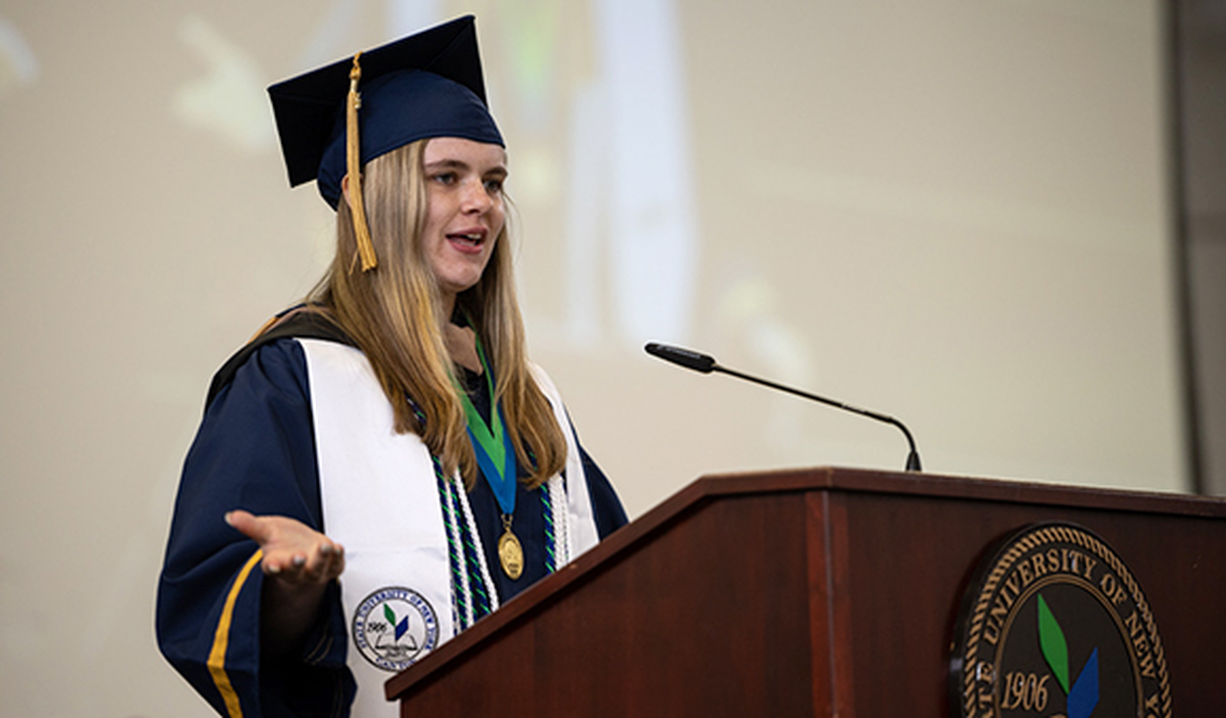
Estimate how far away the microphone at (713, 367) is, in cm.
393.0
